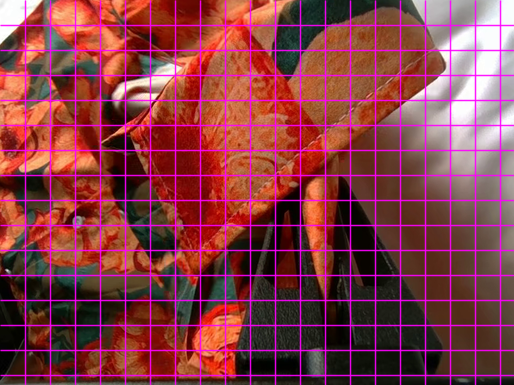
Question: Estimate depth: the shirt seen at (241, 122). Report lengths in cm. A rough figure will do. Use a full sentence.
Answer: The camera is separated from the shirt seen at (241, 122) by 10 centimeters.

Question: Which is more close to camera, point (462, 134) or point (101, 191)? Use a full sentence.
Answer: Of point (462, 134) and point (101, 191), nearest the camera position is point (462, 134).

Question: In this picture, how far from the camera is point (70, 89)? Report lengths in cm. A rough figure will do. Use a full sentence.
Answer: In this image, the depth of point (70, 89) is roughly 29 centimeters.

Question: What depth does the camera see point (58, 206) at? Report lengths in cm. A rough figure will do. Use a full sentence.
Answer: Looking through the camera, point (58, 206) is about 37 centimeters away.

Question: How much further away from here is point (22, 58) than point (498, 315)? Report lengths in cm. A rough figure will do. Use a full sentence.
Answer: Taking point (498, 315) as the reference, point (22, 58) is farther away by 23 centimeters.

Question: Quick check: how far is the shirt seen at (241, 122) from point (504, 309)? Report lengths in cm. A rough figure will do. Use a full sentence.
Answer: The estimated distance from point (504, 309) to the shirt seen at (241, 122) is 19 centimeters.

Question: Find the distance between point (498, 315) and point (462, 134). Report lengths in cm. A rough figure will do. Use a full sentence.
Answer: Going straight from point (498, 315) to point (462, 134) covers 11 centimeters.

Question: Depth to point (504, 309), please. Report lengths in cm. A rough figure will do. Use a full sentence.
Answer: Relative to the camera, point (504, 309) sits at a depth of 18 centimeters.

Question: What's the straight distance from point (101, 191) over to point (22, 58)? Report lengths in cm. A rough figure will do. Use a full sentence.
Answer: As the crow flies, point (101, 191) to point (22, 58) is 21 centimeters.

